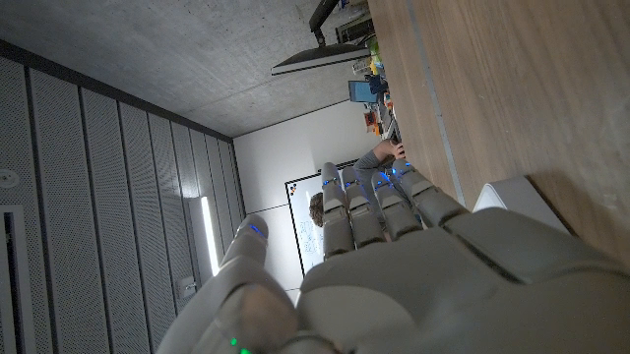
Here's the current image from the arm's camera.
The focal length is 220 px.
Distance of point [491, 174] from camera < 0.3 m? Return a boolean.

true

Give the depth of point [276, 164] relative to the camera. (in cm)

250.9 cm

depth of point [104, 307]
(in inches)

44.9 in

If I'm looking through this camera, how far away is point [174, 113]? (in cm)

182.8 cm

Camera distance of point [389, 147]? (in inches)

43.4 in

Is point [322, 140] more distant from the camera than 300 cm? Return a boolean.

false

